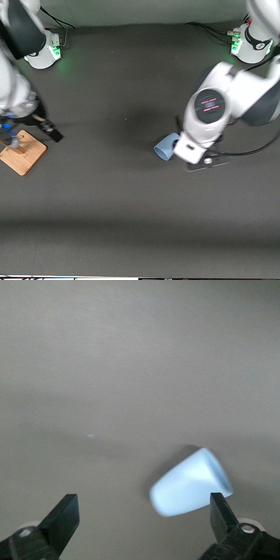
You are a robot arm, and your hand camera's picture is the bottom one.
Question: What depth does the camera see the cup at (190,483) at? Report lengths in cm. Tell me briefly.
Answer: It's roughly 36.8 centimeters from the lens.

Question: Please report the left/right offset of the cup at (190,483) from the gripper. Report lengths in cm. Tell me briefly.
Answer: Roughly 6.0 centimeters right for the cup at (190,483).

